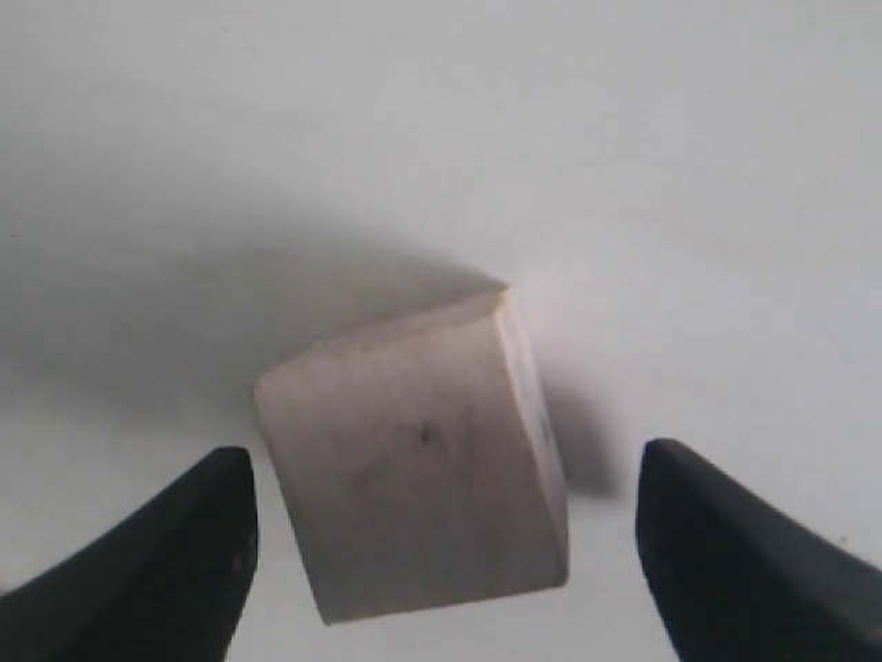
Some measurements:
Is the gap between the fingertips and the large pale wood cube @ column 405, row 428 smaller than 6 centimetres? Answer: Yes
